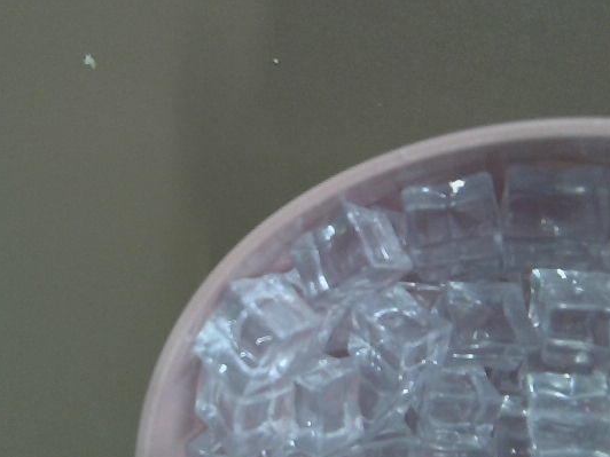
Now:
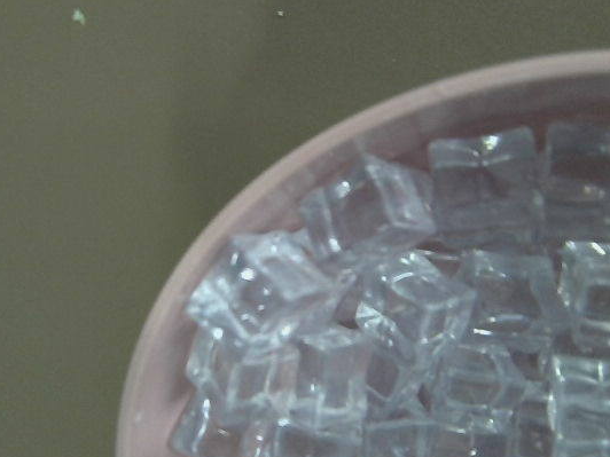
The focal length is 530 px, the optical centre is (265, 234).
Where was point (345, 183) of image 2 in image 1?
[330, 227]
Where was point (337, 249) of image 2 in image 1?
[326, 287]
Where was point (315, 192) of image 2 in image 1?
[305, 236]
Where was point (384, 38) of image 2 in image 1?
[372, 84]
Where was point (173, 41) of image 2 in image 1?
[177, 84]
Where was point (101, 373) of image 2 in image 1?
[107, 393]
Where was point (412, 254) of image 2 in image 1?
[395, 288]
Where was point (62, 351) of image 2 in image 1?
[70, 371]
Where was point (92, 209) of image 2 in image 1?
[100, 238]
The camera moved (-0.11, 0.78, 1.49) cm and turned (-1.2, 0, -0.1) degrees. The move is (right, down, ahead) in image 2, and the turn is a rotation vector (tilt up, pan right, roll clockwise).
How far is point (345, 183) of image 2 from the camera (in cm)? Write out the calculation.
Match in image 1: (330, 227)
Lens distortion: small
Without the rotation = (330, 227) rotated by (1.2, 0, 0.1) degrees = (330, 216)
Parallax in y = 216 - 183 = 33 px
Pixels from centre = 216 - 234 = -18 px
Depth = (focal length * move down - pixels from centre * move ahead) / parallax = (530 * 0.78 - (-18) * 1.49) / 33 = (413.4 - (-26.82)) / 33 = 440.22 / 33 = 13.3 cm
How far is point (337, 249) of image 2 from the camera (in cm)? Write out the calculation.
Match in image 1: (326, 287)
Lens distortion: small
Without the rotation = (326, 287) rotated by (1.2, 0, 0.1) degrees = (326, 276)
Parallax in y = 276 - 249 = 27 px
Pixels from centre = 276 - 234 = 42 px
Depth = (focal length * move down - pixels from centre * move ahead) / parallax = (530 * 0.78 - 42 * 1.49) / 27 = (413.4 - 62.58) / 27 = 350.82 / 27 = 13.0 cm
